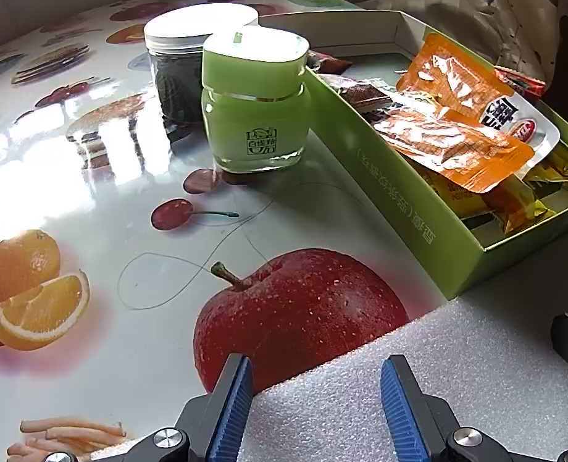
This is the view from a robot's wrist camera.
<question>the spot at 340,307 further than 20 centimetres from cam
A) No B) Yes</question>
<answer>A</answer>
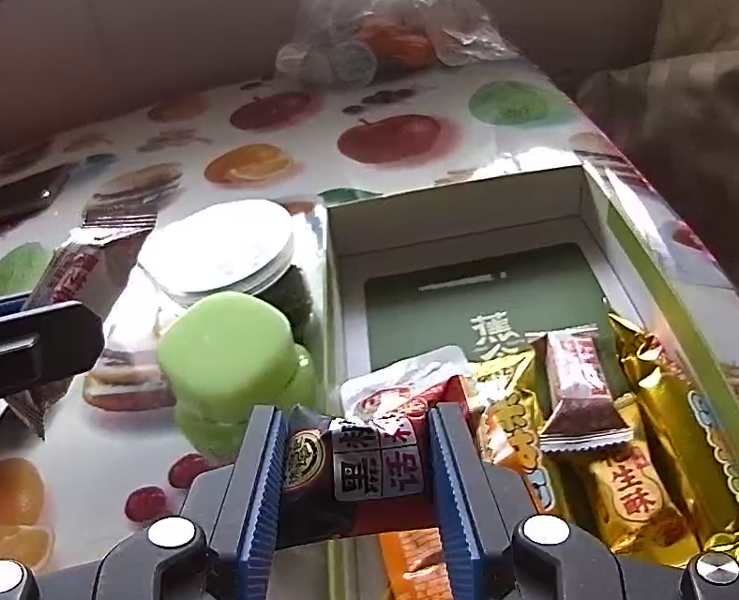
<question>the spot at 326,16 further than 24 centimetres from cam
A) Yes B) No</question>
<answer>A</answer>
